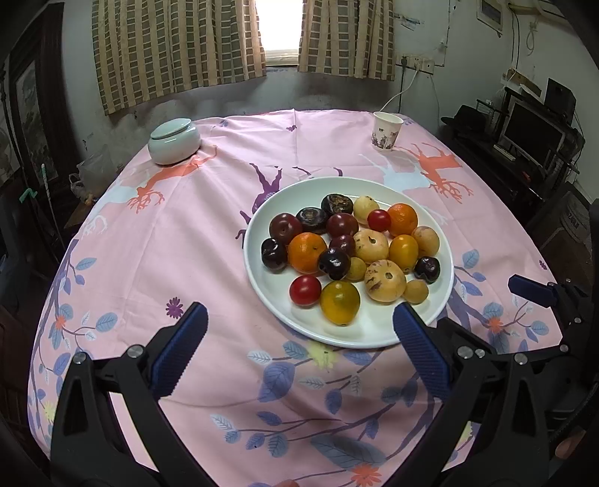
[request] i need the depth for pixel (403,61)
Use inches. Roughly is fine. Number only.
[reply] 34
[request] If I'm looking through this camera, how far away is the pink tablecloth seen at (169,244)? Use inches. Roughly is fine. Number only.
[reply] 12
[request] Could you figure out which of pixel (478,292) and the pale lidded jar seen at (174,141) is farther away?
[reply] pale lidded jar seen at (174,141)
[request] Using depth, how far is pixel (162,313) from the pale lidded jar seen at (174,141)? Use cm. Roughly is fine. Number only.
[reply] 39
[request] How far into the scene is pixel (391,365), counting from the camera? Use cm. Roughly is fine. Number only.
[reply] 19
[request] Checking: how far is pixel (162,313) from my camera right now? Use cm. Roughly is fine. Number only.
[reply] 22
